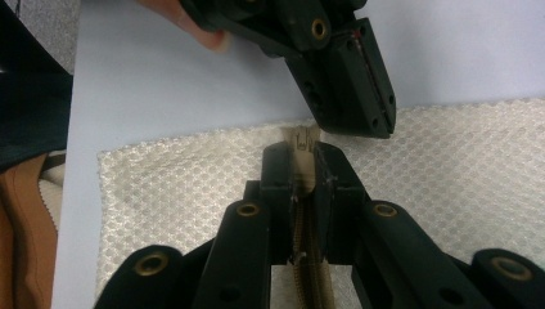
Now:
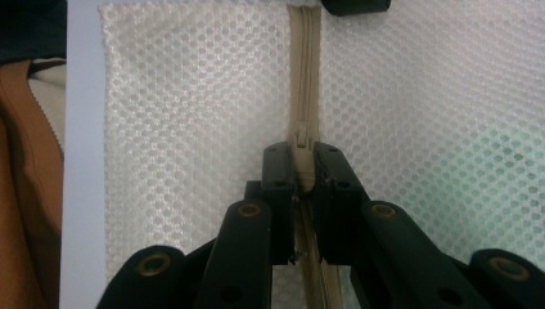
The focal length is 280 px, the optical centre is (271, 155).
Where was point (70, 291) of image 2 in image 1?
out of view
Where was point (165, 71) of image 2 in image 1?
[160, 206]
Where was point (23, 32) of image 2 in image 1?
[46, 118]
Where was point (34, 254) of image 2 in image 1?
out of view
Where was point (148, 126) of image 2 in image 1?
hidden
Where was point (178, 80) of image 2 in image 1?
[173, 215]
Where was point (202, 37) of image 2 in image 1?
[198, 170]
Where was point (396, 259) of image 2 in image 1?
on the gripper
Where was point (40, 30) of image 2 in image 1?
[61, 113]
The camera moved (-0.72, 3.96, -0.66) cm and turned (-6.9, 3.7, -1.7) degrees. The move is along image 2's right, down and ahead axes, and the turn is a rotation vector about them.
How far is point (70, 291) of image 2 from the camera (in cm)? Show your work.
In image 1: out of view, so can't triangulate
Estimated depth ≈ 11.1 cm
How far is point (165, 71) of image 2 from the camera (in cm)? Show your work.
In image 1: (160, 206)
Lens distortion: small
Corrected for the turn = (160, 206) rotated by (6.9, -3.7, 1.7) degrees = (139, 169)
Parallax in y = 169 - 71 = 98 px
Pixels from centre = 169 - 155 = 14 px
Depth = (focal length * move down - pixels from centre * move ahead) / parallax = (280 * 3.96 - 14 * (-0.66)) / 98 = (1108.8 - (-9.24)) / 98 = 1118.04 / 98 = 11.4 cm
